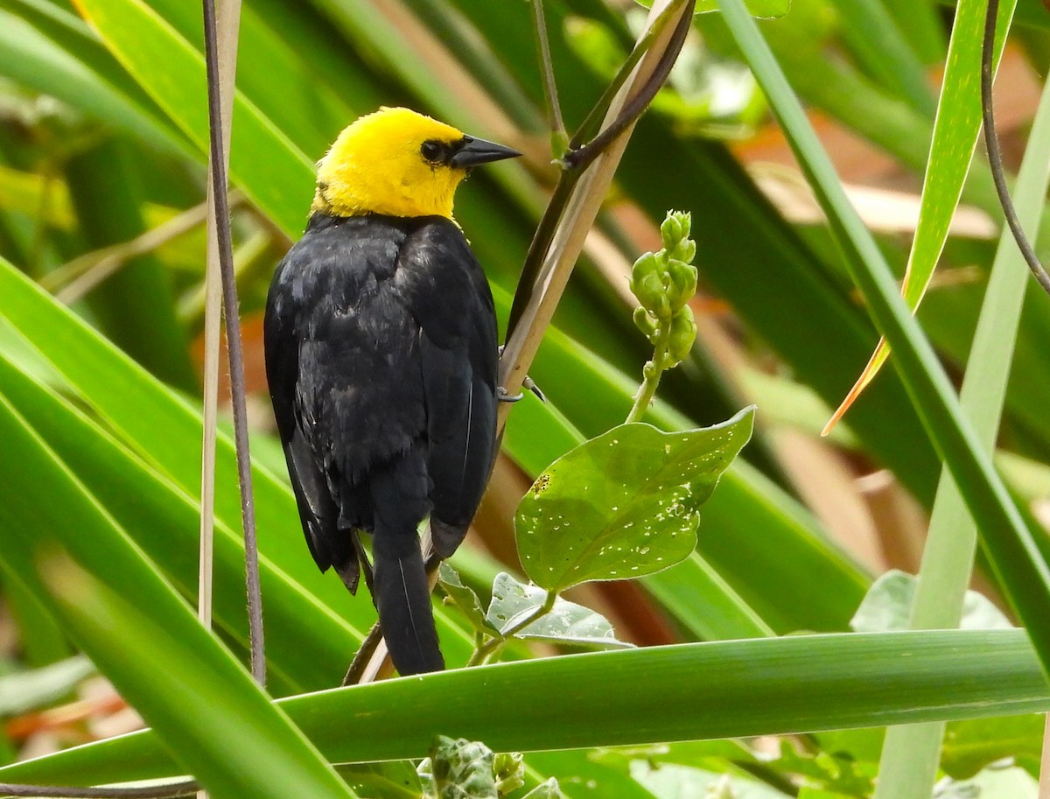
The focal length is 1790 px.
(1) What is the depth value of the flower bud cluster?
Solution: 540 millimetres
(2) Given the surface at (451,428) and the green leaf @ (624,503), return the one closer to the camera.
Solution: the green leaf @ (624,503)
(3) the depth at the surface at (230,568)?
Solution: 732 millimetres
